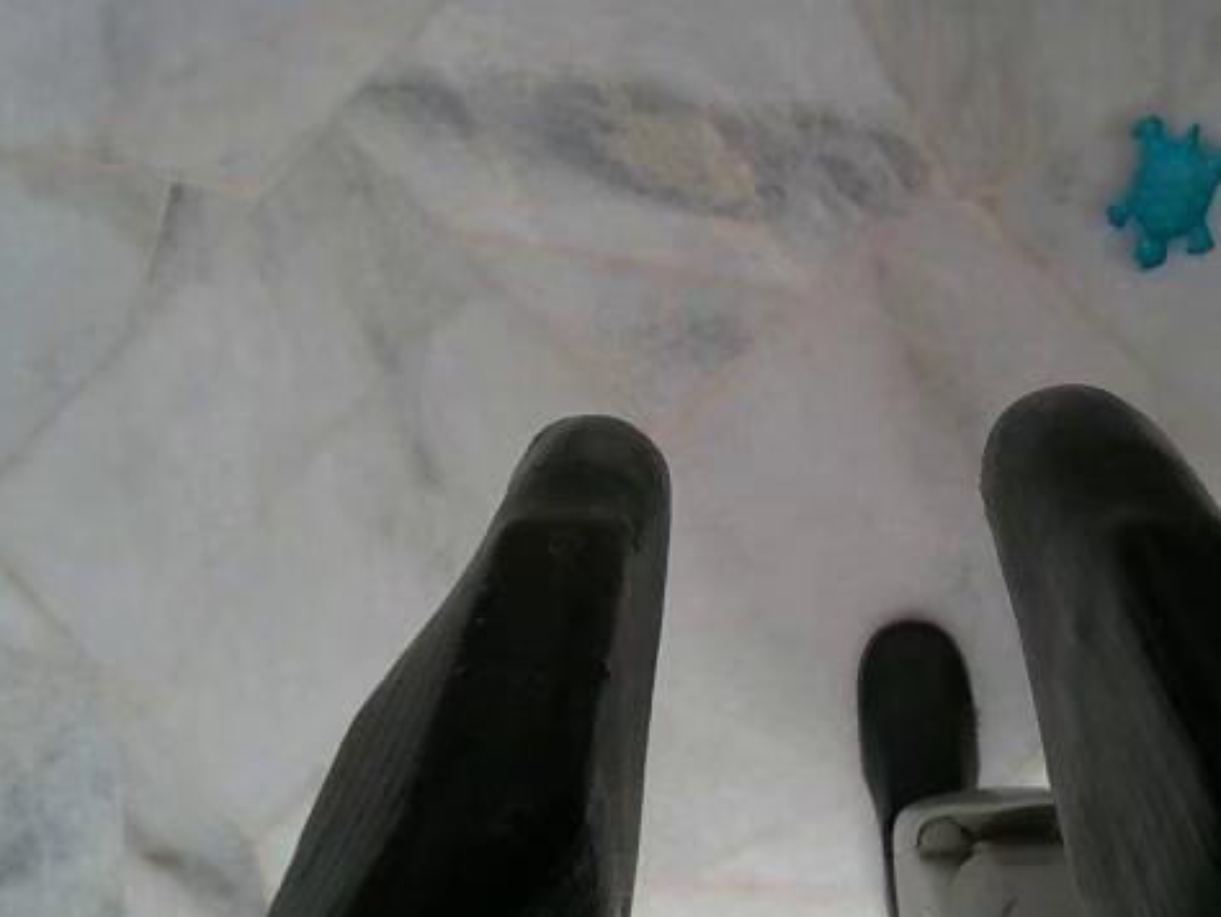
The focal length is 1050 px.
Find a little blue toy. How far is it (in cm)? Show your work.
Pixel: (1181, 173)
Edges: (1154, 267), (1197, 127)
Span in pixels = sqrt((1197 - 1154)^2 + (267 - 127)^2) = 146 px
True span: about 8.9 cm
Depth = focal length * true span / span in pixels = 1050 * 8.9 / 146 = 64.0 cm
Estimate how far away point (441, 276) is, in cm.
68.3
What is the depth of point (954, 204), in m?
0.65
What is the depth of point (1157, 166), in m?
0.63
